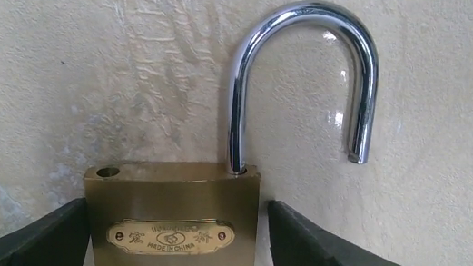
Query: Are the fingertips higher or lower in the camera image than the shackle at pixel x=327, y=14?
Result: In the camera image, the fingertips appear lower than the shackle at pixel x=327, y=14.
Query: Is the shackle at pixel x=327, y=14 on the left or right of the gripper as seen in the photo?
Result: I'm going with right.
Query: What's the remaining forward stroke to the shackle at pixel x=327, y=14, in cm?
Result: Close to 3 centimetres.
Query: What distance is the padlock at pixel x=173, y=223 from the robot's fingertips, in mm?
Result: About 13 millimetres.
